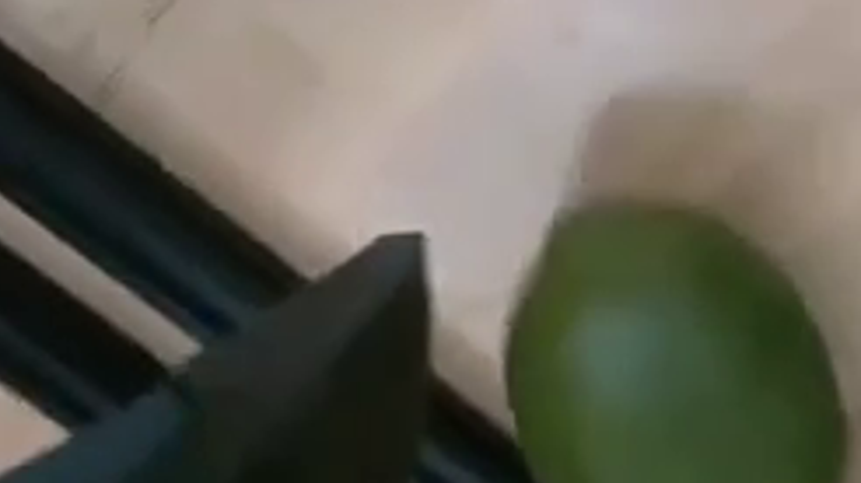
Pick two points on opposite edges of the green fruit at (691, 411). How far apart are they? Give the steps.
Real size ≈ 7.0 cm
Edges: (508, 350), (840, 461)
Size in the image = √((840 - 508)² + (461 - 350)²) = 350 px
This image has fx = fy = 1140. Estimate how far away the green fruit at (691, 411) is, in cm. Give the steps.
Distance from the camera = focal length · real size / size in the image = 1140 · 7.0 / 350 = 22.8 cm
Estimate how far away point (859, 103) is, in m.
0.233
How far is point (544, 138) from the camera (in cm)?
25.1
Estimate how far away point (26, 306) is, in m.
0.290
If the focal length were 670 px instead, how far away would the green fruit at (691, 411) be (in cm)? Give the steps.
Distance from the camera = focal length · real size / size in the image = 670 · 7.0 / 350 = 13.4 cm
